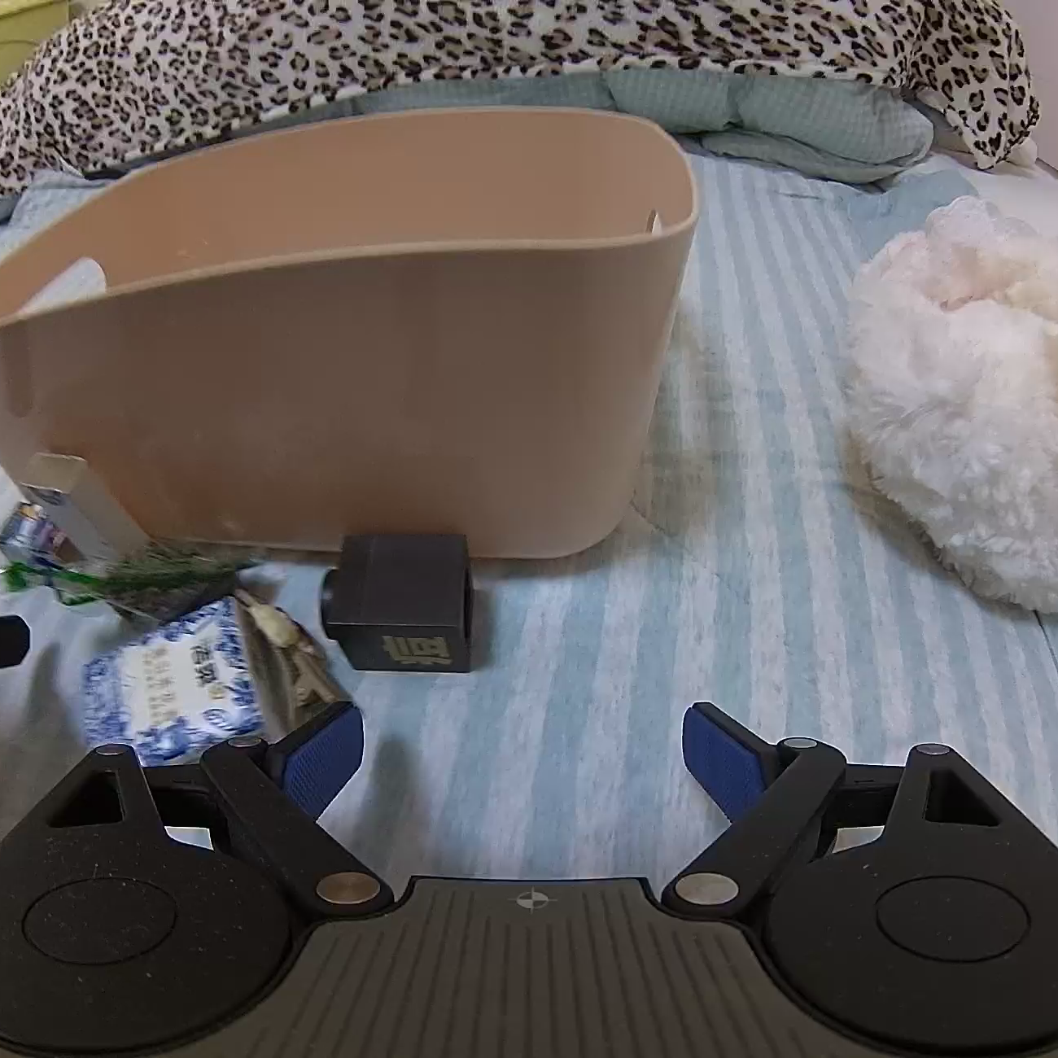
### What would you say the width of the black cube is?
Approx. 4.4 cm

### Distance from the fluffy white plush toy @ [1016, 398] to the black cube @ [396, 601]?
Approx. 22.1 cm

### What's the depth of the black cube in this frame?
Approx. 16.9 cm

